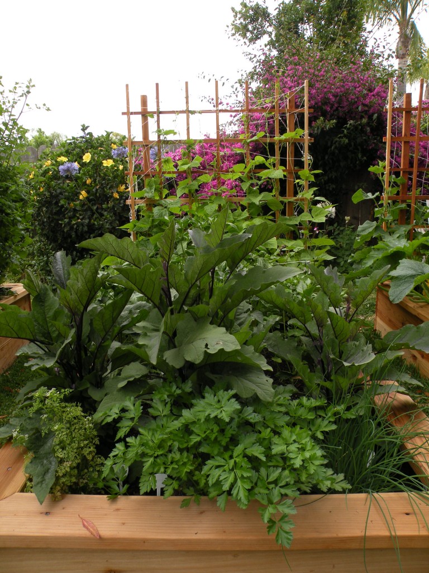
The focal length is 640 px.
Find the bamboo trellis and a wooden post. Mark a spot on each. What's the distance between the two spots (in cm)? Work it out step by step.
Bamboo trellis: at (246, 112), depth ~ 438.6 cm
Wooden post: at (129, 163), depth ~ 436.3 cm
Gap in the image plane ~ 86.6 cm
Depth gap = 438.6 - 436.3 = 2.3 cm
Straight-line distance = sqrt(gap in the image plane**2 + depth gap**2) = sqrt(86.6**2 + 2.3**2) = 86.6 cm
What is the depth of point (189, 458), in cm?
230.0
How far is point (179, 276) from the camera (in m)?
2.556
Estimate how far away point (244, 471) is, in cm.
222.4
